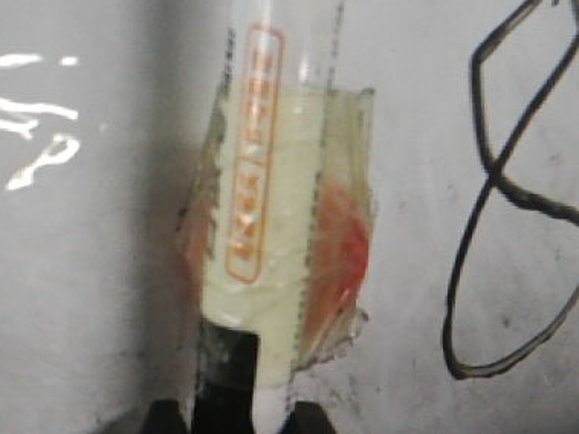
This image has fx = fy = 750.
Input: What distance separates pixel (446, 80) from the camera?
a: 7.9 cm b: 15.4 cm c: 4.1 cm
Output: b
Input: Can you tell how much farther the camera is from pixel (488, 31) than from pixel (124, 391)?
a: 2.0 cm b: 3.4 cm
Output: b
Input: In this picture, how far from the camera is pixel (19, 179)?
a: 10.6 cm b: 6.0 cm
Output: a
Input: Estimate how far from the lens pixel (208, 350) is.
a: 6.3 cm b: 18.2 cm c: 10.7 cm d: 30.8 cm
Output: c
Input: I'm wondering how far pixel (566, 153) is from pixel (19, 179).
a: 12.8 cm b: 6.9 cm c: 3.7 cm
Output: a
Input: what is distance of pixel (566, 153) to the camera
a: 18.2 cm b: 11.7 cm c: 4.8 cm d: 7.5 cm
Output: a
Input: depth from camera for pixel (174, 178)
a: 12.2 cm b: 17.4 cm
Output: a
